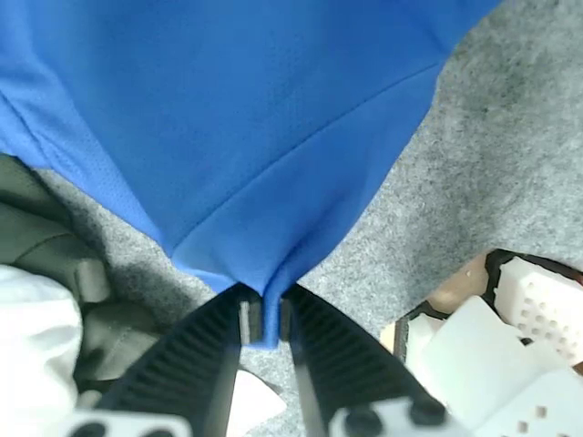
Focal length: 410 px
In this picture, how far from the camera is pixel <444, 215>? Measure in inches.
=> It's 7.7 in away.
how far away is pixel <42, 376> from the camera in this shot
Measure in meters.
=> It's roughly 0.137 m from the lens.
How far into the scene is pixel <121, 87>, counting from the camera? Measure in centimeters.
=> Depth: 12.8 cm.
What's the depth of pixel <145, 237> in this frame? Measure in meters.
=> Roughly 0.175 m from the viewpoint.
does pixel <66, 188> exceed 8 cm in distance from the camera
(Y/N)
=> Y.
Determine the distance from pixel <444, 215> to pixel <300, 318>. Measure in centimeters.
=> Roughly 11.2 cm.
